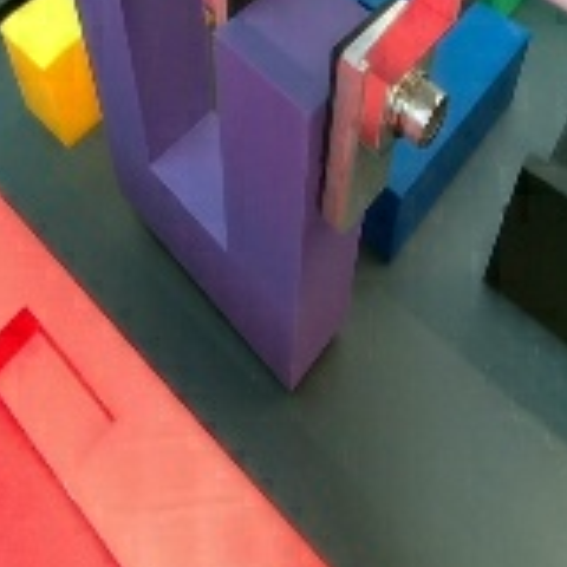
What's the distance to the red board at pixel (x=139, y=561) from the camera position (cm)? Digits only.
12.5

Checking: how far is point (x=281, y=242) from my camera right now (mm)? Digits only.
160

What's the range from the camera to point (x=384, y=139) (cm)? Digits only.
12.2

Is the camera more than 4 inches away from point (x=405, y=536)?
Yes.

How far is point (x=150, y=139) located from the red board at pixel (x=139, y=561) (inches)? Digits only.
4.5

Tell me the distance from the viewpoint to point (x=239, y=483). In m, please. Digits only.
0.133

